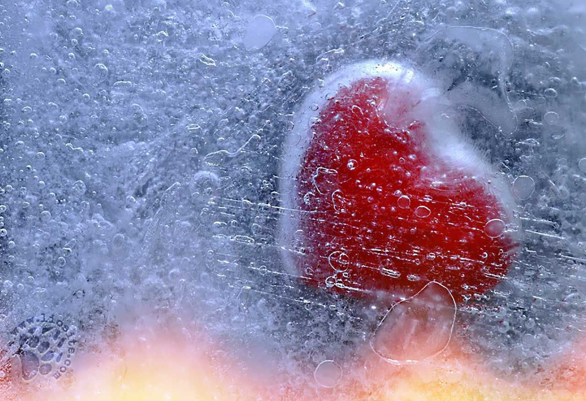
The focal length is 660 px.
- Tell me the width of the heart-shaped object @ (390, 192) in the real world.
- 3.9 cm.
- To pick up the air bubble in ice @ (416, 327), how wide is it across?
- 1.0 cm.
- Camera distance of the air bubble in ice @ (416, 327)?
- 9.9 cm.
